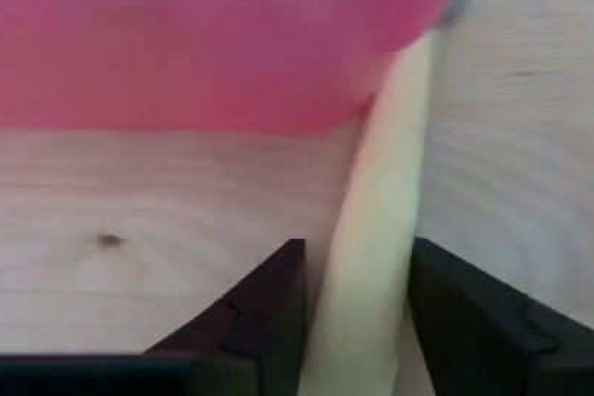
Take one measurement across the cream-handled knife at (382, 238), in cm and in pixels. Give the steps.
Actual span ~ 1.5 cm
Edge pixels: (335, 229), (411, 244)
Span in the image = sqrt((411 - 335)**2 + (244 - 229)**2) = 77 px
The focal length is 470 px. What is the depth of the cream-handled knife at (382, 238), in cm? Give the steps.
Distance = focal length * actual span / span in the image = 470 * 1.5 / 77 = 9.2 cm
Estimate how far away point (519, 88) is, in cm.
11.2
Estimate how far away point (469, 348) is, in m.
0.07
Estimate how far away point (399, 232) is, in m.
0.09
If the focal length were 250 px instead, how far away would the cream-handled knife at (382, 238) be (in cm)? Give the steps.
Distance = focal length * actual span / span in the image = 250 * 1.5 / 77 = 4.9 cm
